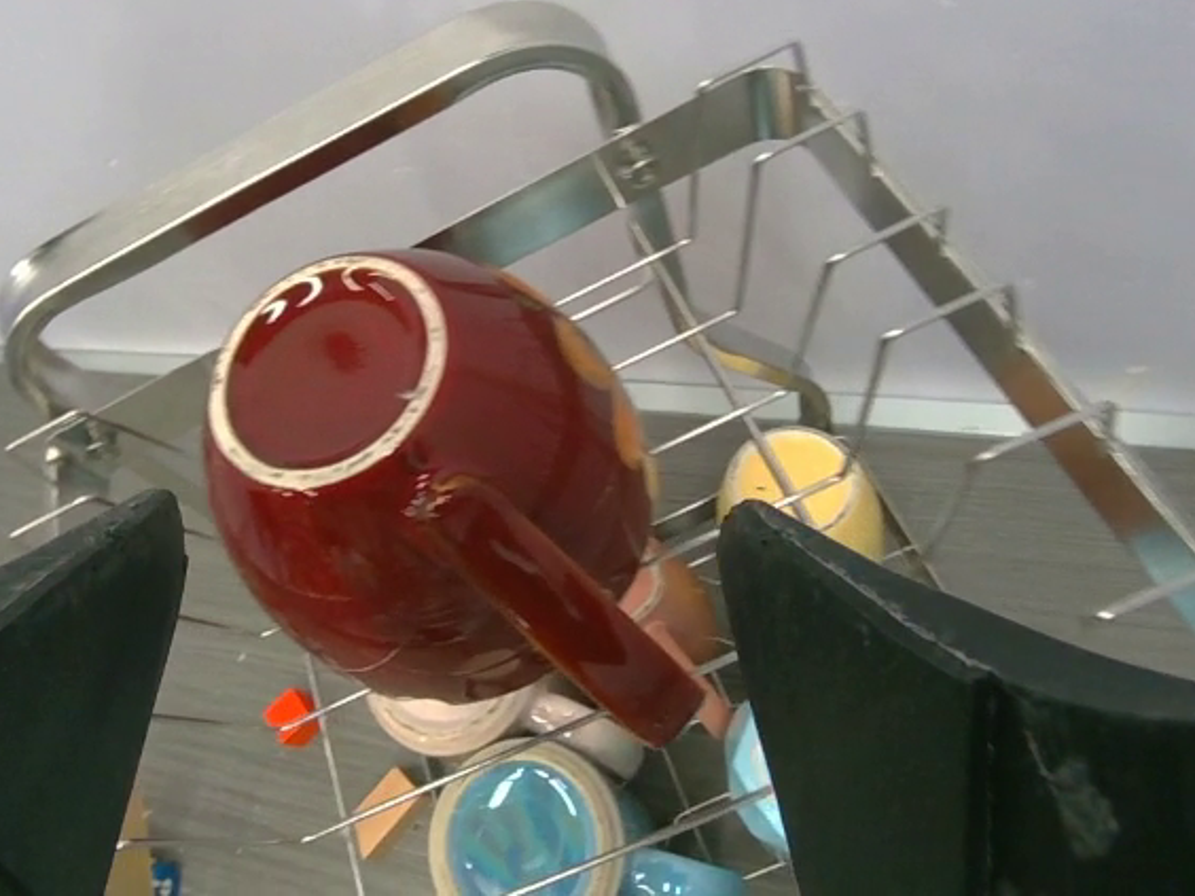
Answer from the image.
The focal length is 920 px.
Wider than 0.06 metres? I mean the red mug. yes
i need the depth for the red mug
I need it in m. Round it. approximately 0.18 metres
